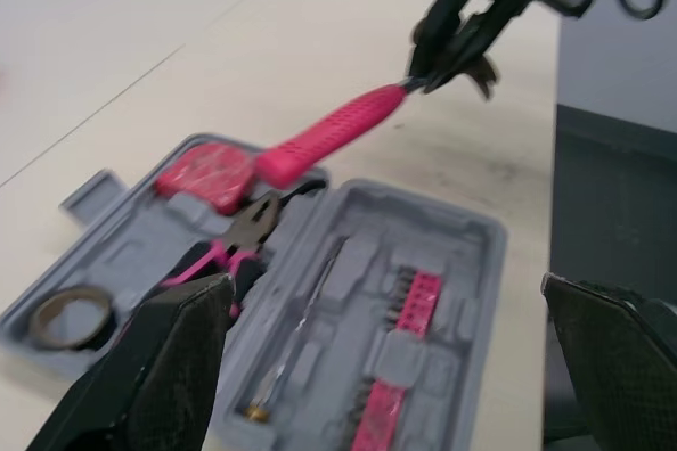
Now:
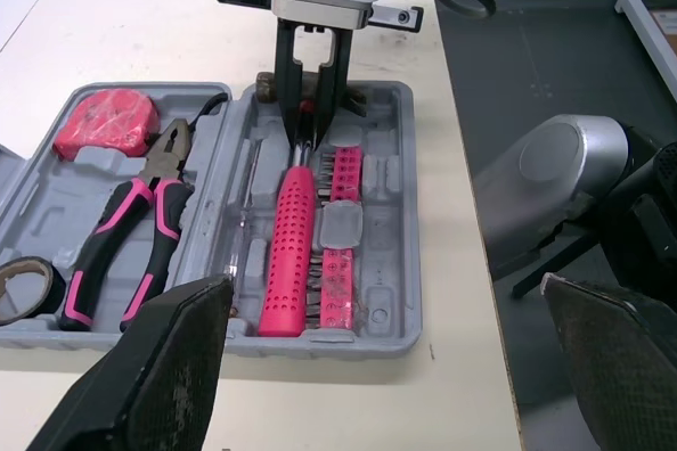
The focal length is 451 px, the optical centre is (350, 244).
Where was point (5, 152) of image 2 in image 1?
[112, 178]
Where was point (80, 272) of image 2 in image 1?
hidden
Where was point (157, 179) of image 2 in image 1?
[236, 247]
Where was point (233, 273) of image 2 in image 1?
[278, 374]
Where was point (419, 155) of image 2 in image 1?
[499, 301]
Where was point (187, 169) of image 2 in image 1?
[267, 245]
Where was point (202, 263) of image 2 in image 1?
[253, 352]
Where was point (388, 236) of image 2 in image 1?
[444, 383]
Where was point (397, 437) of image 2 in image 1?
out of view
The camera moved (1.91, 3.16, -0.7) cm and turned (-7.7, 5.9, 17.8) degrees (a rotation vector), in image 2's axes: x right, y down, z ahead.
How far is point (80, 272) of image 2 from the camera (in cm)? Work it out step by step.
In image 1: hidden, so can't triangulate
Estimated depth ≈ 23.7 cm
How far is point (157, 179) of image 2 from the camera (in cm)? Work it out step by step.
In image 1: (236, 247)
Lens distortion: small
Corrected for the turn = (236, 247) rotated by (7.7, -5.9, -17.8) degrees = (183, 230)
Disparity in y = 230 − 179 = 51 px
Pixels from centre = 230 − 244 = -14 px
Depth = (focal length × move down − pixels from centre × move ahead) / disparity = (451 × 3.16 − (-14) × (-0.7)) / 51 = (1425.16 − 9.8) / 51 = 1415.36 / 51 = 27.8 cm
